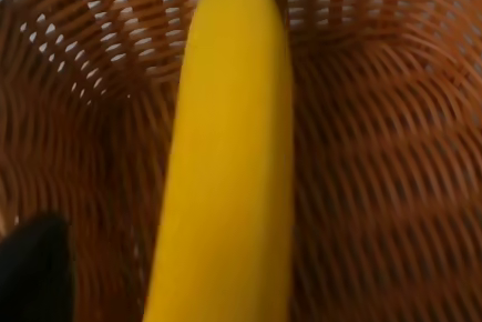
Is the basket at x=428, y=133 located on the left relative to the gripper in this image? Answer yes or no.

No.

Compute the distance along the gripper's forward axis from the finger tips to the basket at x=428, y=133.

About 10.3 cm.

